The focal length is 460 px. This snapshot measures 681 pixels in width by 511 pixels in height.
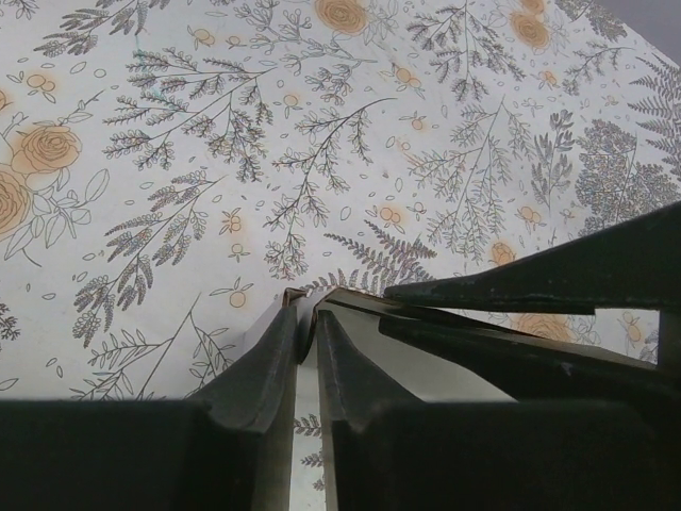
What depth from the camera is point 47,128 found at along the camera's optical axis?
228 millimetres

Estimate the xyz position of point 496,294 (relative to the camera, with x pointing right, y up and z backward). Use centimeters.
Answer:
(3.7, -0.9, -11.2)

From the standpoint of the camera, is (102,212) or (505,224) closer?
(102,212)

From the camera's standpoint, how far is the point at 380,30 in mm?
344

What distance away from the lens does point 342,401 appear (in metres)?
0.078

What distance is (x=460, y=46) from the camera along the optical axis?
368 mm

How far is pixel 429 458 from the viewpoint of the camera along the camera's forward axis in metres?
0.036

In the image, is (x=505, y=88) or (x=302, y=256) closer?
(x=302, y=256)

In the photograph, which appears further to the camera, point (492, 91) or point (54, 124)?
point (492, 91)

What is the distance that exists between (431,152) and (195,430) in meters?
0.297

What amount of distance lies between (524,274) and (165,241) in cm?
17.9

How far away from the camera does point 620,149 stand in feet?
1.281

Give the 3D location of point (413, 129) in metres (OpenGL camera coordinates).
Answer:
(0.049, 0.086, -0.317)

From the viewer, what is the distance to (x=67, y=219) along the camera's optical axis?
0.704 feet

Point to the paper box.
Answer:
(459, 367)

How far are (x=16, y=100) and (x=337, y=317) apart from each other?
0.697 ft

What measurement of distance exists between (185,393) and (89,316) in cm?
5.6

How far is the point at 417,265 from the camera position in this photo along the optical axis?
0.276 metres
